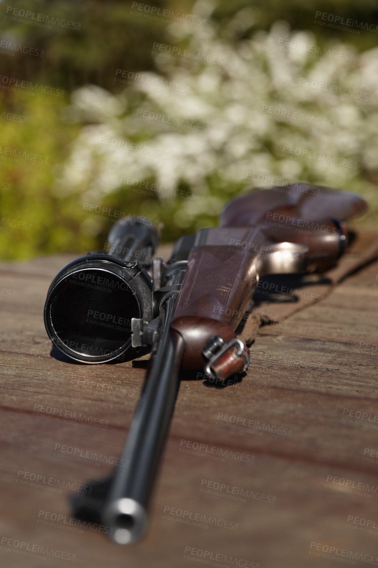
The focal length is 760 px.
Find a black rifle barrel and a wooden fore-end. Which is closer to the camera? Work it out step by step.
Black rifle barrel: at (145, 437), depth ≈ 32.6 cm
Wooden fore-end: at (216, 295), depth ≈ 44.2 cm
Depths: 32.6 < 44.2
Answer: black rifle barrel
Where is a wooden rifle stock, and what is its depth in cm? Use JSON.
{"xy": [256, 255], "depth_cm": 51.5}
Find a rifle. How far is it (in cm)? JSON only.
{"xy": [183, 316], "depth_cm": 41.7}
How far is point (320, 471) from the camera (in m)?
0.355
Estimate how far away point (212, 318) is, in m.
0.420
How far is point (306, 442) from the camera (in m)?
0.375
